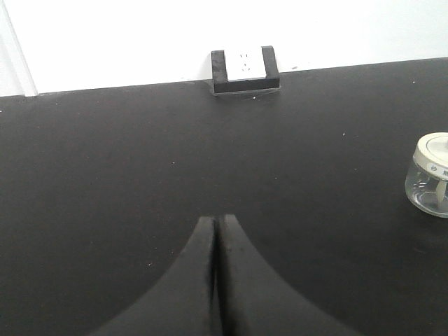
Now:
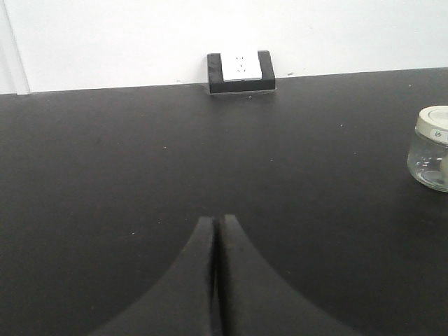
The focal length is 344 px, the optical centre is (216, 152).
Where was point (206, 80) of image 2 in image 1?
[210, 77]
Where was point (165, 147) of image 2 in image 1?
[173, 161]
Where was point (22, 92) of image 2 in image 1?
[30, 93]
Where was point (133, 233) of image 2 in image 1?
[148, 262]
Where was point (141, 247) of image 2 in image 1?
[156, 278]
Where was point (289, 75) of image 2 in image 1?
[293, 69]
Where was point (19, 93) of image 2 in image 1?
[27, 95]
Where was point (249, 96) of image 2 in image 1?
[253, 97]
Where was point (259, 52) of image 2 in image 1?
[263, 48]
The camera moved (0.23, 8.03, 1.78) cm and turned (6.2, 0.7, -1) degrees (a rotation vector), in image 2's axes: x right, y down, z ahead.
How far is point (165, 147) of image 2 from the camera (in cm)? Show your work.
Same point in image 1: (173, 161)
Lens distortion: small
Corrected for the turn = (173, 161) rotated by (-6.2, -0.7, 1) degrees = (168, 198)
Shift in y = 198 − 147 = 51 px
Pixels from centre = 198 − 152 = 46 px
Depth = (focal length × move down − pixels from centre × move ahead) ÷ shift = (344 × 8.03 − 46 × 1.78) ÷ 51 = (2762.32 − 81.88) ÷ 51 = 2680.44 ÷ 51 = 52.6 cm
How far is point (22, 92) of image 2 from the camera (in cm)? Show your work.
Same point in image 1: (30, 93)
Lens distortion: small
Corrected for the turn = (30, 93) rotated by (-6.2, -0.7, 1) degrees = (28, 127)
Shift in y = 127 − 92 = 35 px
Pixels from centre = 127 − 152 = -25 px
Depth = (focal length × move down − pixels from centre × move ahead) ÷ shift = (344 × 8.03 − (-25) × 1.78) ÷ 35 = (2762.32 − (-44.5)) ÷ 35 = 2806.82 ÷ 35 = 80.2 cm
